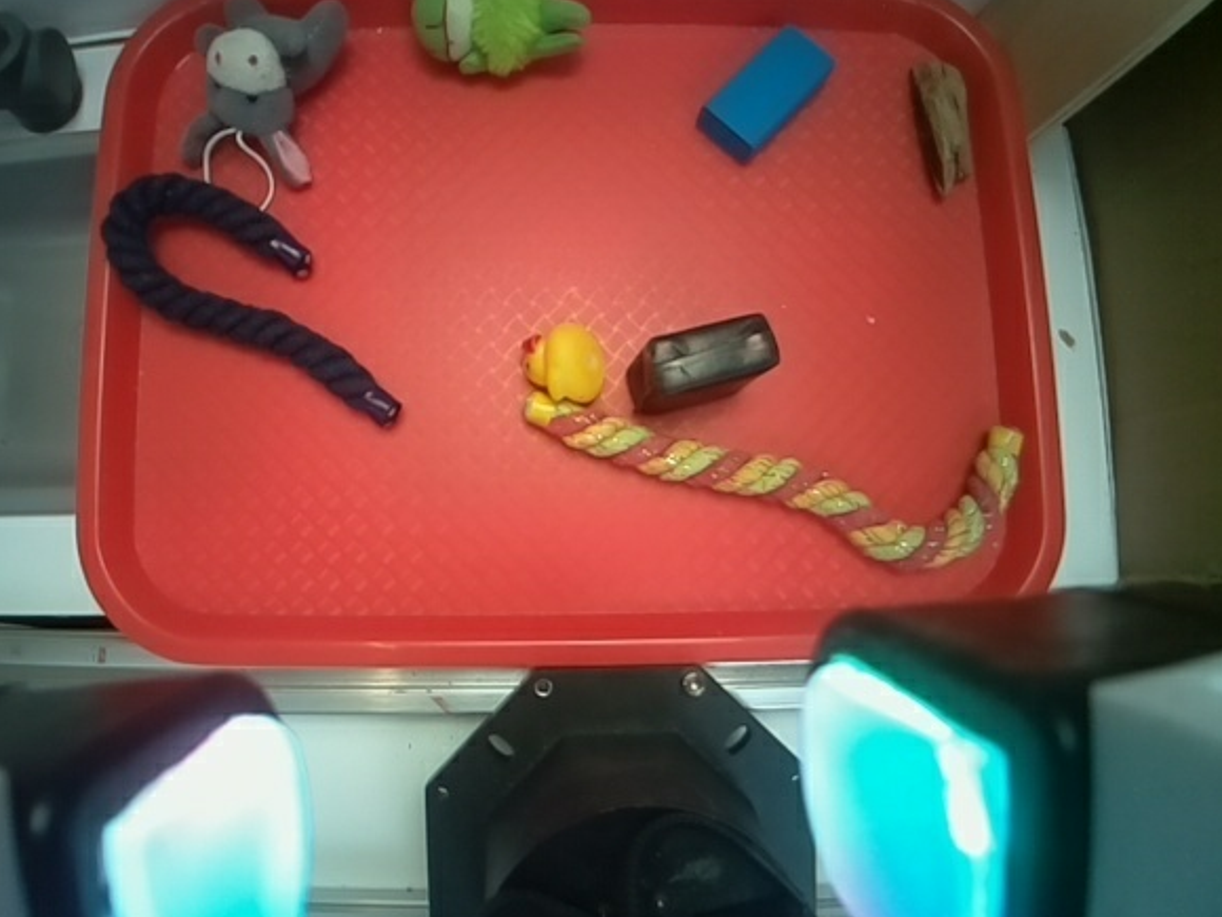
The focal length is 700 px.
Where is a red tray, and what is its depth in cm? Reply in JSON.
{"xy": [449, 566], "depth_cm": 29.4}
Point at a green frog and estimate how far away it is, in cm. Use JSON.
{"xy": [491, 9], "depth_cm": 28.5}
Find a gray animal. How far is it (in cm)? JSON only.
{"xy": [249, 81], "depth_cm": 27.7}
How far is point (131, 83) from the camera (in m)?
0.294
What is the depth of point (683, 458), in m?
0.291
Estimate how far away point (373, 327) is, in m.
0.300
